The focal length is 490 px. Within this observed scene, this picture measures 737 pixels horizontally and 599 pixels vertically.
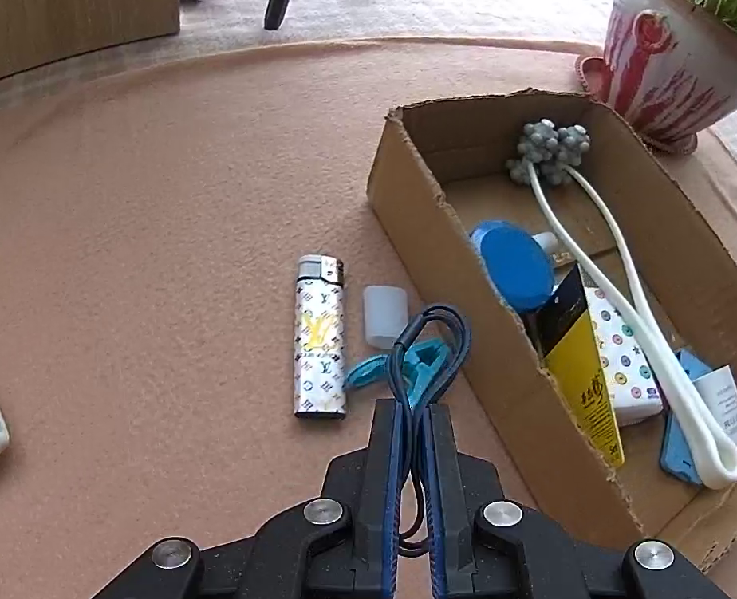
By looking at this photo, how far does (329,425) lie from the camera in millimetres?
214

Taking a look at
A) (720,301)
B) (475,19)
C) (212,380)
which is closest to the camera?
(212,380)

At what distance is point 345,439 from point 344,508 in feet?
0.449

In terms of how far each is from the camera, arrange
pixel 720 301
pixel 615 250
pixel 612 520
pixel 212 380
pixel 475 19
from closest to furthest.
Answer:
pixel 612 520 < pixel 212 380 < pixel 720 301 < pixel 615 250 < pixel 475 19

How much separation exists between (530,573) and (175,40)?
417 millimetres

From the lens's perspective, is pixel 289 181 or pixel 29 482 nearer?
pixel 29 482

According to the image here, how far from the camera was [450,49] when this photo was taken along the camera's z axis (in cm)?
40.0

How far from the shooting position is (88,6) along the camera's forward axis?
287 mm

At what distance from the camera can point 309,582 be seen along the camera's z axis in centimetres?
6.5

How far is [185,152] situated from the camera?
10.89 inches

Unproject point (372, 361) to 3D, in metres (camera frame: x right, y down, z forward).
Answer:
(0.001, 0.027, 0.213)

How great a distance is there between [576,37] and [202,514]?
0.611 metres

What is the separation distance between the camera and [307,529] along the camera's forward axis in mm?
73

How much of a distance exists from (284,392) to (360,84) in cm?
23.9

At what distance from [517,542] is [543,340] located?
17.9 cm

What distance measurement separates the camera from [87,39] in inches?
12.07

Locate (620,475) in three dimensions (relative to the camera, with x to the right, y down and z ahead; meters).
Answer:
(0.128, 0.092, 0.217)

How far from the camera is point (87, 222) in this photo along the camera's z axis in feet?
0.784

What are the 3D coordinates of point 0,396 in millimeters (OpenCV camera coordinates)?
(-177, 47, 183)

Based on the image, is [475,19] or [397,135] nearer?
[397,135]

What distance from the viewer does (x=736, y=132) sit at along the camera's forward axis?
49.7cm

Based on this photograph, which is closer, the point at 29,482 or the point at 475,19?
the point at 29,482

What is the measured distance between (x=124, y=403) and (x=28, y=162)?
0.585 ft
